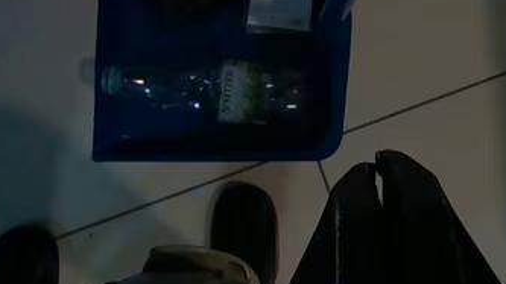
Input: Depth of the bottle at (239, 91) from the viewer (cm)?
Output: Around 60.4 cm.
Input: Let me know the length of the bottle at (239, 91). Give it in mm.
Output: Around 200 mm.
